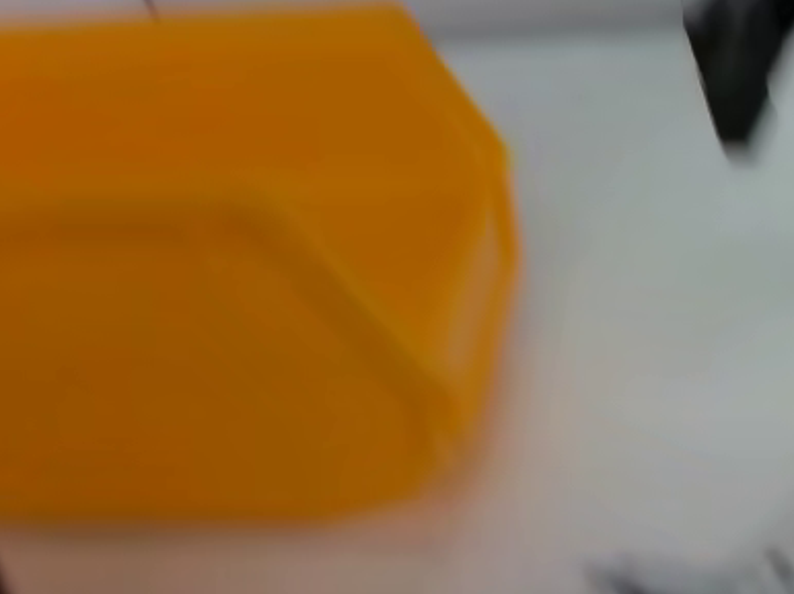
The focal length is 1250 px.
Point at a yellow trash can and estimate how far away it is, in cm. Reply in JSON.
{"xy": [204, 266], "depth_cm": 33.5}
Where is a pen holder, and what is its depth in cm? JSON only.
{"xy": [161, 368], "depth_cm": 35.8}
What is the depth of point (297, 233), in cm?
32.1
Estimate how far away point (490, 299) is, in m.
0.42
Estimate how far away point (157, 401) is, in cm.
36.5
